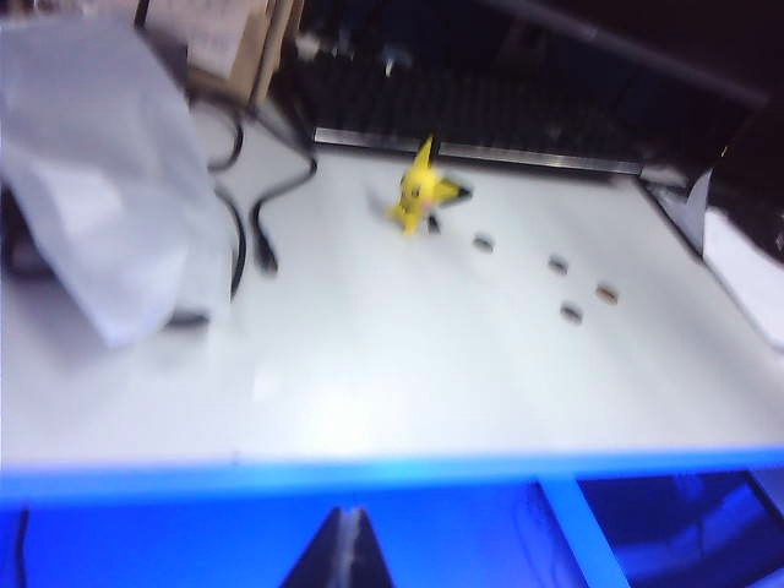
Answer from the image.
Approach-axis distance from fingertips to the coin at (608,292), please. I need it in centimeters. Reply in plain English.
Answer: For the fingertips to be even with the coin at (608,292), the arm must advance 35.8 cm.
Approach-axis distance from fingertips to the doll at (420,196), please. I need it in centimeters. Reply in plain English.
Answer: For the fingertips to be even with the doll at (420,196), the arm must advance 33.3 cm.
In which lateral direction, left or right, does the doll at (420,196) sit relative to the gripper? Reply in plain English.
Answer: Measured against the claw, the doll at (420,196) lies right.
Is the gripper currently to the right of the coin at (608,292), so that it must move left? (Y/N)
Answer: N
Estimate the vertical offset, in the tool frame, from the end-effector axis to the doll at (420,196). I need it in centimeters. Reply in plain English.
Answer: The TCP, moving up or down in the tool frame to center on the doll at (420,196), needs to go 5.6 cm down.
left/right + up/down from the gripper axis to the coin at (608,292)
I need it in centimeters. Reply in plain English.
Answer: The in-plane displacement from the gripper axis to the coin at (608,292) amounts to 18.3 cm to the right and 15.0 cm down.
